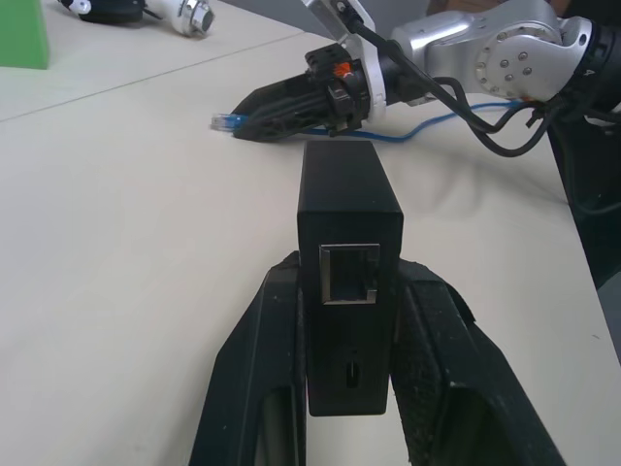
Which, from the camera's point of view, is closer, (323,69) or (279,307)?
(279,307)

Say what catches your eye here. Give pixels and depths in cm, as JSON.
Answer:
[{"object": "box", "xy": [345, 234], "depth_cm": 7.3}]

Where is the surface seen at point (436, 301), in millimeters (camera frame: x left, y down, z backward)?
(-23, 12, -72)

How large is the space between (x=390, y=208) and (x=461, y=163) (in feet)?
1.011

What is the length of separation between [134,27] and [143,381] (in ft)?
1.453

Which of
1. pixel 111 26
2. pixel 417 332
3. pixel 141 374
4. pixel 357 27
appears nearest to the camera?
pixel 417 332

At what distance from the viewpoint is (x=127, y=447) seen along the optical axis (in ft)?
0.426

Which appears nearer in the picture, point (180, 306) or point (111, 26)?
point (180, 306)

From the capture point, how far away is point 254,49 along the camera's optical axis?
482 millimetres

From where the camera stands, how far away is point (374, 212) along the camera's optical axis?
71 mm

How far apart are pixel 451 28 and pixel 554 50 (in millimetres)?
70

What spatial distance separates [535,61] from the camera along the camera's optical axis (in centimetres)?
26.7

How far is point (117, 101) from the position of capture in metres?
0.310

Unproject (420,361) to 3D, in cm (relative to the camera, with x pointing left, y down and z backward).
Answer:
(-1.9, 2.1, -6.6)

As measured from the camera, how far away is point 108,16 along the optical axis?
0.417 meters

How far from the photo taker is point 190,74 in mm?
382

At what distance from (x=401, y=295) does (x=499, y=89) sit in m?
0.269

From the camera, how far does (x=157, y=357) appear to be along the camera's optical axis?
156 millimetres
